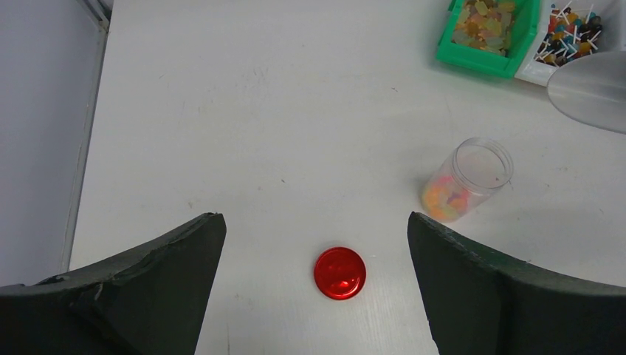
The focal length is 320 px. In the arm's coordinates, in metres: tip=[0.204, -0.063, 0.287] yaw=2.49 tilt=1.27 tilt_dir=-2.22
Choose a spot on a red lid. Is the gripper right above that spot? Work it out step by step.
Red lid: pixel (339, 265)
Going straight down, the gripper lands at: (319, 278)
Gap right in the picture ≈ 0.025 m
Gap up in the picture ≈ 0.014 m
Picture right, in the arm's axes = (cos(yaw), sin(yaw)) = (cos(2.49), sin(2.49)) = (-0.795, 0.606)
Picture up, in the arm's axes = (-sin(yaw), cos(yaw)) = (-0.606, -0.795)
Move = gap right × picture right + gap up × picture up = 0.025 × (-0.795, 0.606) + 0.014 × (-0.606, -0.795) = (-0.028, 0.004) m
Goal = tip + move = (0.204, -0.063) + (-0.028, 0.004) = (0.176, -0.059) m
Distance to move = √((-0.028)² + 0.004²) = 0.028 m
Lined up (within 0.02 m)? 0.028 ≥ 0.02, so no
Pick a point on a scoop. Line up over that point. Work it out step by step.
Scoop: pixel (587, 81)
Going straight down, the gripper lands at: (319, 278)
Gap right in the picture ≈ 0.209 m
Gap up in the picture ≈ 0.123 m
Picture right, in the arm's axes = (cos(yaw), sin(yaw)) = (cos(2.49), sin(2.49)) = (-0.795, 0.606)
Picture up, in the arm's axes = (-sin(yaw), cos(yaw)) = (-0.606, -0.795)
Move = gap right × picture right + gap up × picture up = 0.209 × (-0.795, 0.606) + 0.123 × (-0.606, -0.795) = (-0.241, 0.029) m
Goal = tip + move = (0.204, -0.063) + (-0.241, 0.029) = (-0.037, -0.034) m
Distance to move = √((-0.241)² + 0.029²) = 0.243 m
Lined up already (within 0.02 m)? 0.243 ≥ 0.02, so no
